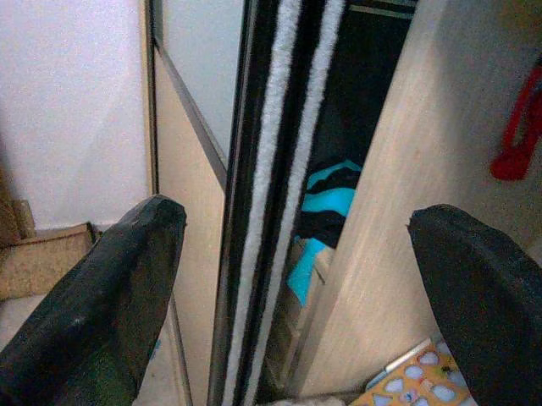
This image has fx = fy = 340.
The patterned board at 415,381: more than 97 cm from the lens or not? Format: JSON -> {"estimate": false}
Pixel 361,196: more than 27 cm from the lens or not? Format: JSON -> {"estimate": true}
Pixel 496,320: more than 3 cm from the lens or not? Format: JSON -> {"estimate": true}
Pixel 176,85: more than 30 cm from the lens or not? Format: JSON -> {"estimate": true}
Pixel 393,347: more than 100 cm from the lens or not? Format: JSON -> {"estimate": false}
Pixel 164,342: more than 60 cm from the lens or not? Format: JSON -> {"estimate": true}
